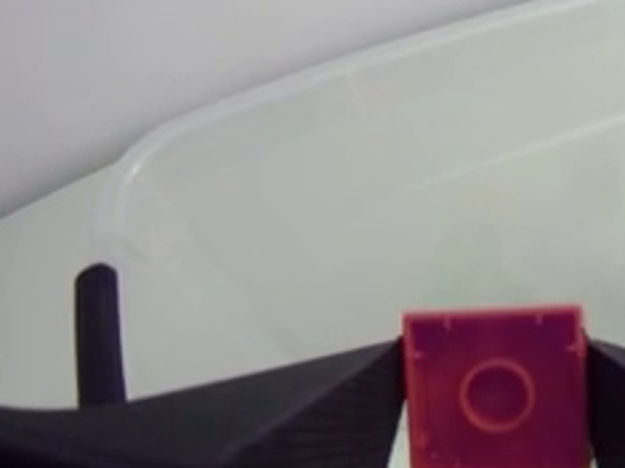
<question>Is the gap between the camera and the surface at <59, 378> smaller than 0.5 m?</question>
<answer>yes</answer>
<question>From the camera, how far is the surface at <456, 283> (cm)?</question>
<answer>30.3 cm</answer>
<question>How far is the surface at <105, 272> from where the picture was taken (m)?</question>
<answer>0.120 m</answer>
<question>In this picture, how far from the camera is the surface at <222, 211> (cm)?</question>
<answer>15.8 cm</answer>
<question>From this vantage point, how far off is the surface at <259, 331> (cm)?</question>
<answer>32.1 cm</answer>
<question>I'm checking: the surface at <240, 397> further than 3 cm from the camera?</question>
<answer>yes</answer>
